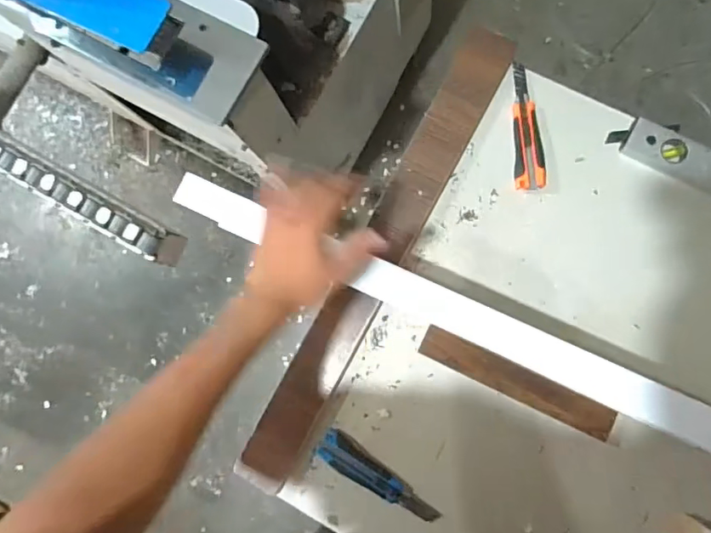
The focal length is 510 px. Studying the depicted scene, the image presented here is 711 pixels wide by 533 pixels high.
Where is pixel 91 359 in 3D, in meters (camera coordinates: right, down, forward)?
(-0.795, 0.280, 1.580)

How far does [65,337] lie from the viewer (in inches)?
62.71

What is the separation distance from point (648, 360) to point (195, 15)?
0.785 meters

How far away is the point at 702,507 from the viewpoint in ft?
1.932

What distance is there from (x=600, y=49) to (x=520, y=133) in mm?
993

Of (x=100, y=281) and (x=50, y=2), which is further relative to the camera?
(x=100, y=281)

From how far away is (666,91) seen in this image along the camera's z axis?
1398 mm

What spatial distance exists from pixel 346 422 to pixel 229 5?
608mm

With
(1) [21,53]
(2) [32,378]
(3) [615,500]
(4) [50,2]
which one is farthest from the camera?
(2) [32,378]

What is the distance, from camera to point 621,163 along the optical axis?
2.171ft

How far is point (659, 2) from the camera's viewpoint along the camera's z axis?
1379 millimetres

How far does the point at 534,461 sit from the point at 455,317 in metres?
0.213

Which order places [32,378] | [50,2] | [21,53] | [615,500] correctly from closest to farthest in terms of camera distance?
1. [615,500]
2. [50,2]
3. [21,53]
4. [32,378]

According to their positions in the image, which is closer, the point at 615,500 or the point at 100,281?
the point at 615,500

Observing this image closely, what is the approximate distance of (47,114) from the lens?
1.687 meters

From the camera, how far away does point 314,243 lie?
1.725 ft

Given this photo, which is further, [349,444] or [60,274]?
[60,274]

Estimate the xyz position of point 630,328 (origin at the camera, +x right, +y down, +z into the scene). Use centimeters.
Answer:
(37.2, 8.4, 66.3)

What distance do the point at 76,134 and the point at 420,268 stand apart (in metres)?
1.432

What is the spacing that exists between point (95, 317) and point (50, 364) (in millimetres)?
190

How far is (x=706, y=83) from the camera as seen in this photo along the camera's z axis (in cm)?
136.0

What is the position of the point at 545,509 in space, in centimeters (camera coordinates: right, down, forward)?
(25.0, 31.8, 65.3)

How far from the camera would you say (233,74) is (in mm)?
748
